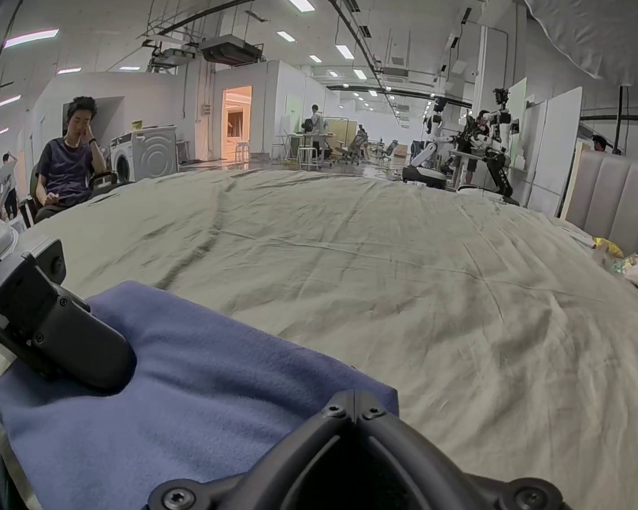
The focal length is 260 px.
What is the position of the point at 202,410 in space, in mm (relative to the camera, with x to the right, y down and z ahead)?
(-67, 82, 114)

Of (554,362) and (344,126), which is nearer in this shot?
(554,362)

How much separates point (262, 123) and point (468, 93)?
570.9 cm

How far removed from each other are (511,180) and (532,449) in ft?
14.353

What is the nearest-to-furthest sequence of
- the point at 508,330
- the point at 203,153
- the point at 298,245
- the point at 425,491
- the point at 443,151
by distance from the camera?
the point at 425,491, the point at 508,330, the point at 298,245, the point at 443,151, the point at 203,153

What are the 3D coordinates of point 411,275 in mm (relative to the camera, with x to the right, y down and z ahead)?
(102, 22, 268)

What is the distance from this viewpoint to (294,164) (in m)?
5.731

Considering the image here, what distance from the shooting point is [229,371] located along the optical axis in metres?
0.129

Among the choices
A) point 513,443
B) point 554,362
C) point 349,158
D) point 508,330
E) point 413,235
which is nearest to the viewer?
point 513,443

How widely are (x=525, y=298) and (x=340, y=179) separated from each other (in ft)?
2.458

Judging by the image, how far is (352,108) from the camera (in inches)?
257.97

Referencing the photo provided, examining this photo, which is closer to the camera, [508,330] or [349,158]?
[508,330]

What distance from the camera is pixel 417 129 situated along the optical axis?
20.167 ft

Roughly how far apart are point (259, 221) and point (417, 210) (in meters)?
0.348

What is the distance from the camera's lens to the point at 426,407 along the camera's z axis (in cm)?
12.3

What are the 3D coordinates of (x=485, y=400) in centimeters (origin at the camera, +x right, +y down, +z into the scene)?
(10.6, 9.3, 12.1)

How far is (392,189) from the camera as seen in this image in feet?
2.518

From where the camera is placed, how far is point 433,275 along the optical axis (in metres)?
0.272

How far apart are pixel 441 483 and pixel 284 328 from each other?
6.26 inches

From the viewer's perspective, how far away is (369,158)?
6440 millimetres

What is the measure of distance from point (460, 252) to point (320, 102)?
794.4cm

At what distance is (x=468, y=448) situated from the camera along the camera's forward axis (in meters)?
0.094

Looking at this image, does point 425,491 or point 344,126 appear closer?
point 425,491
